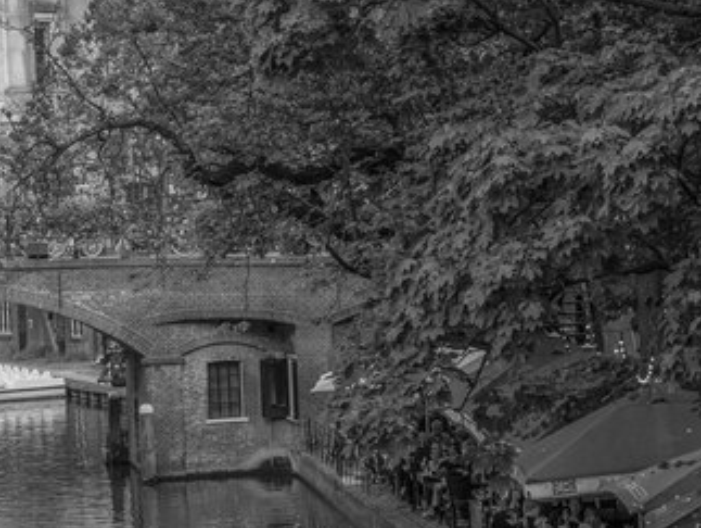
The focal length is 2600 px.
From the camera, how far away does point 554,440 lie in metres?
27.2

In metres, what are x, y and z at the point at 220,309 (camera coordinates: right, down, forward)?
(-2.77, 0.97, 55.36)

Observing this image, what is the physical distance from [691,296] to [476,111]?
18.4 ft

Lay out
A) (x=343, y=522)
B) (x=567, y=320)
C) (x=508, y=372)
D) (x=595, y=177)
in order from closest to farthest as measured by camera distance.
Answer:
(x=595, y=177) < (x=508, y=372) < (x=567, y=320) < (x=343, y=522)

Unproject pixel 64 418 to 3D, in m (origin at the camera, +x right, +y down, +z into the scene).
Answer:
(-7.75, 4.17, 70.18)

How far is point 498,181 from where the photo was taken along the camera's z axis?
17.6 metres

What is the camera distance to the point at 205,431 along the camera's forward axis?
55728 millimetres

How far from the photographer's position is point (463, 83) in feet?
77.6

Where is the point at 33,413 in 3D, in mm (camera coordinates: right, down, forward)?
(-8811, 4167, 72138)

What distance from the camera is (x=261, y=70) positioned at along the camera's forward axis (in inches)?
858

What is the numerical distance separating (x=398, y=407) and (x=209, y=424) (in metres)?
34.5

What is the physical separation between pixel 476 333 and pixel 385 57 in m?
6.30

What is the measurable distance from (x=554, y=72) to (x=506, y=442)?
5444 millimetres

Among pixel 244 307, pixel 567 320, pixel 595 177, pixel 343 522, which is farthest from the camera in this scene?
pixel 244 307

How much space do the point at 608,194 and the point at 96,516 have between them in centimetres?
3223

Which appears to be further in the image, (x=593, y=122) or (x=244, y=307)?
(x=244, y=307)

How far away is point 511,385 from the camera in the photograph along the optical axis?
2087 cm

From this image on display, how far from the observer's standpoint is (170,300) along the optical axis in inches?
2178

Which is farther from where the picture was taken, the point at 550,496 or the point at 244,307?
the point at 244,307

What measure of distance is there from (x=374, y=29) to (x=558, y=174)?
429 centimetres

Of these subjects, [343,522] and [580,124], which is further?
[343,522]

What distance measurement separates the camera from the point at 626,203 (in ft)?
55.3

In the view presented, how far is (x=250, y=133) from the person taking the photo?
30119mm
